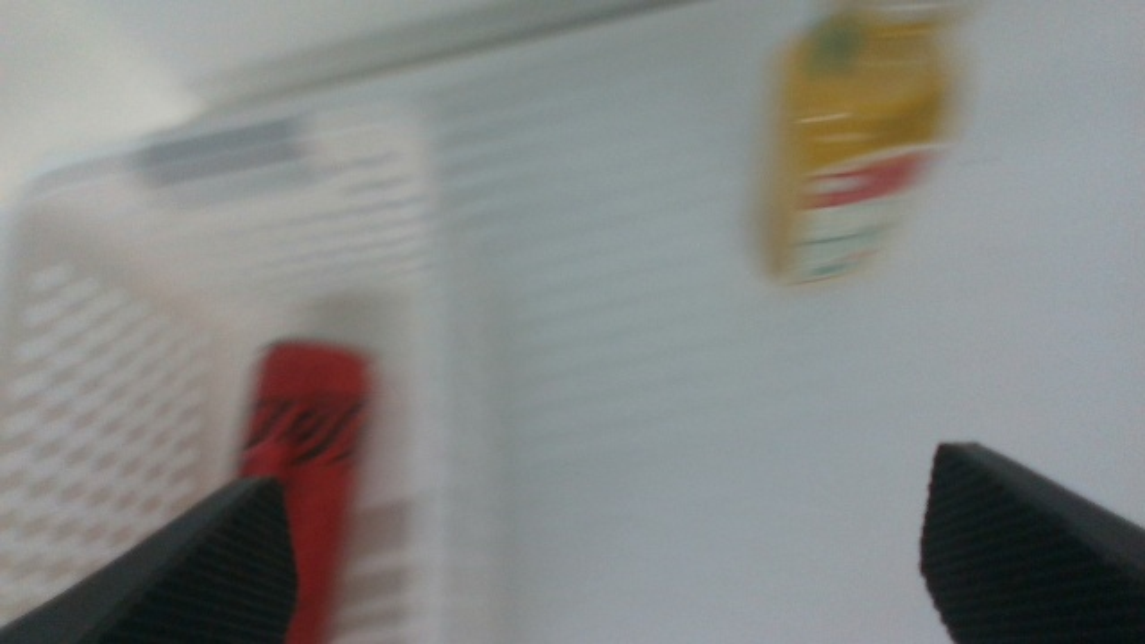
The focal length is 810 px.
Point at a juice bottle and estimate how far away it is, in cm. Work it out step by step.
Position in the image: (859, 144)
Edges: (776, 128), (935, 152)
Size in the image = √((935 - 776)² + (152 - 128)²) = 161 px
Physical size ≈ 5.8 cm
Distance = focal length · physical size / size in the image = 810 · 5.8 / 161 = 29.2 cm
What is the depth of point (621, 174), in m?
0.472
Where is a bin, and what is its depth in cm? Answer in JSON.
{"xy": [108, 360], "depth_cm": 36.9}
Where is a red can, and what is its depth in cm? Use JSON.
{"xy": [308, 467], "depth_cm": 37.4}
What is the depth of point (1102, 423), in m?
0.379
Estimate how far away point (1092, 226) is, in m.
0.407
